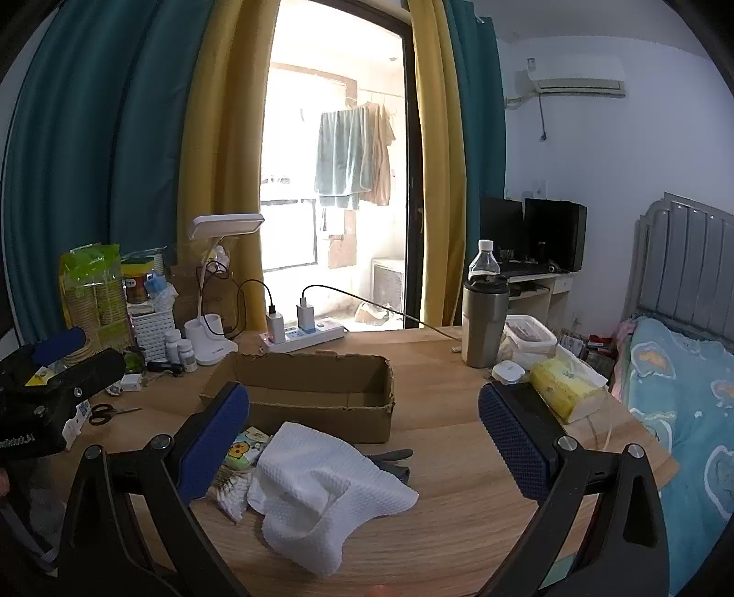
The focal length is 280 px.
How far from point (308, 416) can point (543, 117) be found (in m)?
2.47

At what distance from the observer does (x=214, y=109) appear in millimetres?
546

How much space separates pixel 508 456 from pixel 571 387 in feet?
1.21

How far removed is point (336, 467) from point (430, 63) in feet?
4.52

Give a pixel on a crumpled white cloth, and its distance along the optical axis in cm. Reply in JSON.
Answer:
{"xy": [321, 492], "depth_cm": 20.7}

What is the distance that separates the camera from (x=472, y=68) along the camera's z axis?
1161mm

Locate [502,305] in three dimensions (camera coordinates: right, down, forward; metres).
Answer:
(0.245, 0.009, 0.452)

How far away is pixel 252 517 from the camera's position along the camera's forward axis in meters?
0.22

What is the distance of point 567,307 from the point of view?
5.713 feet

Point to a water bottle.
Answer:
(484, 257)

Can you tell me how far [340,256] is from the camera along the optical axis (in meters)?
2.14

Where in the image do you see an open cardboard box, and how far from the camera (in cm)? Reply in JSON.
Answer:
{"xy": [298, 372], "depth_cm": 43.8}

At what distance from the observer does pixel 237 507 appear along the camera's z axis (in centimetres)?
21.1

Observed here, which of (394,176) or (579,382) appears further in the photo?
(394,176)

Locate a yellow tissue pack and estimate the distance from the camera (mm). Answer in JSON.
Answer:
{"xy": [567, 391], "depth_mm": 322}

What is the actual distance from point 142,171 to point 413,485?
90.9cm

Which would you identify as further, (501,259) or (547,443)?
(501,259)

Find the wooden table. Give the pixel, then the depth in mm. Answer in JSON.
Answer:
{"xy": [459, 505], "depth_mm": 231}

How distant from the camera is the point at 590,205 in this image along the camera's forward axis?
4.751 ft

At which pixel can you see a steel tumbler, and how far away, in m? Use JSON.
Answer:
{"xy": [484, 322], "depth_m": 0.467}

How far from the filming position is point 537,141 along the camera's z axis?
1.63 metres

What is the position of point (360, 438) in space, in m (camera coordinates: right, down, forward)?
(-0.002, 0.174, 0.328)

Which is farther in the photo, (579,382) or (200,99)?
(200,99)
